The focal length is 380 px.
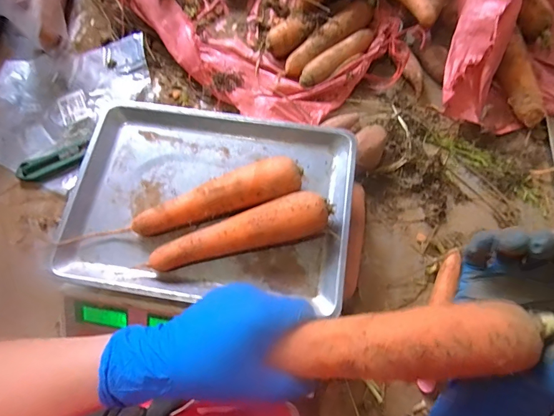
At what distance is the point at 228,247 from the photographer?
422 millimetres

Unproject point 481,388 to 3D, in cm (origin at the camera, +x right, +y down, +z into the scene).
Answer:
(13.5, 11.9, 24.8)

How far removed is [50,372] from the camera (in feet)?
0.79

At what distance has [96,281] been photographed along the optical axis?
0.42 meters

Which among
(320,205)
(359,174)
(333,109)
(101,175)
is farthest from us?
(333,109)

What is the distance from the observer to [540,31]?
0.61m

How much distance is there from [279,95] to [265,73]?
0.05 m

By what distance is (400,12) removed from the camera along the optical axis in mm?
642

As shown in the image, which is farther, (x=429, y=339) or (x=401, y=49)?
(x=401, y=49)

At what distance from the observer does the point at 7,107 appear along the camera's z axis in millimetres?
640

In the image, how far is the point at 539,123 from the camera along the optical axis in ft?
1.93

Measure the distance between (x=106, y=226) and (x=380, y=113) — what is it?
0.44 meters

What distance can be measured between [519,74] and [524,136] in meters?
0.10

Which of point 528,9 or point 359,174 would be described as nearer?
point 359,174

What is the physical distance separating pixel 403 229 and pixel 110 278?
0.39 m

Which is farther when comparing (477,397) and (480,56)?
(480,56)

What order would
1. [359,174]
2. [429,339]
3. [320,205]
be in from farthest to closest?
[359,174] → [320,205] → [429,339]

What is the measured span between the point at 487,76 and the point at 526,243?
1.428 ft

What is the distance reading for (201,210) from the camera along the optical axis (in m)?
0.43

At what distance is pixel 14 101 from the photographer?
0.64 metres

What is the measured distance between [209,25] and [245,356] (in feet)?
2.01

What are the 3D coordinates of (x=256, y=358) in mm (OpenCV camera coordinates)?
(-14, 99, 248)

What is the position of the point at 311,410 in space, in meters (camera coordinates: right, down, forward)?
(0.042, 0.250, 0.467)
